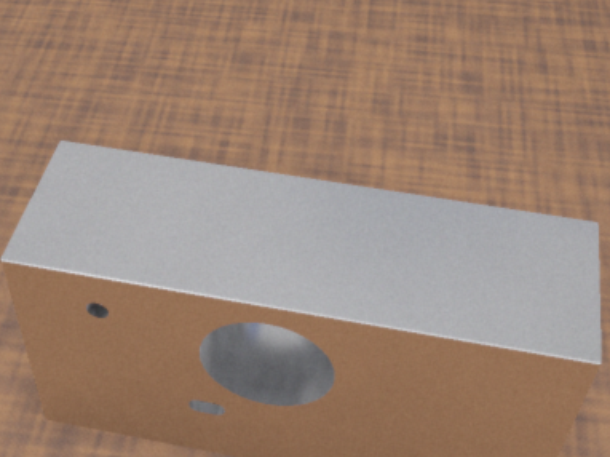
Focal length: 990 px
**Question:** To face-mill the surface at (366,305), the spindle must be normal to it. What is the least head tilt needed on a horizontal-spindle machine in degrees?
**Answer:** 90 degrees

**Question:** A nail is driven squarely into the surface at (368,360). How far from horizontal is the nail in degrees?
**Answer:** 0 degrees

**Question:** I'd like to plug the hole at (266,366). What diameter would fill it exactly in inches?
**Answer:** 2 in

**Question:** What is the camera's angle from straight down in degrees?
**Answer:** 43 degrees

